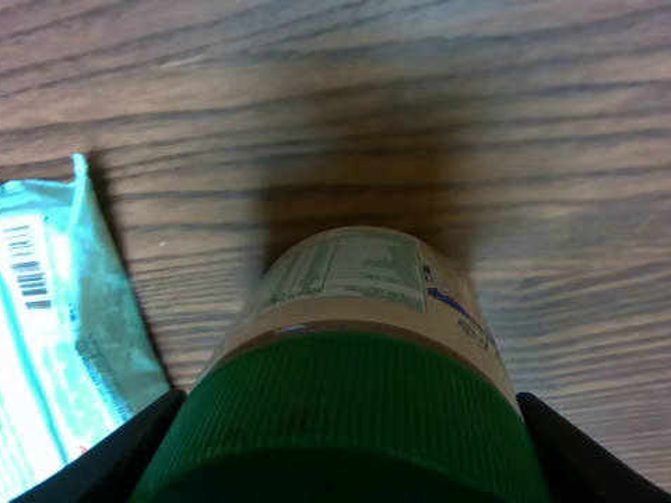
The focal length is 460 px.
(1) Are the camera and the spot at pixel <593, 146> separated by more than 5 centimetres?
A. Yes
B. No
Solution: A. Yes
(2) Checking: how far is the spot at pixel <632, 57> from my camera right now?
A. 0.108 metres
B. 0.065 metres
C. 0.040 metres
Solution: A. 0.108 metres
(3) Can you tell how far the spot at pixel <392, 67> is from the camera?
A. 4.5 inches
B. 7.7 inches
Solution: A. 4.5 inches
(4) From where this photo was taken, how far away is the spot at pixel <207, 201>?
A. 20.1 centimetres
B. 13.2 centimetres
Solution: B. 13.2 centimetres
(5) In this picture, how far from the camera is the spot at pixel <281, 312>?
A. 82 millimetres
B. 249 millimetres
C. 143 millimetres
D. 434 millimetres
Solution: A. 82 millimetres
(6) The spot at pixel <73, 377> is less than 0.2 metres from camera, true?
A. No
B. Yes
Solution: B. Yes
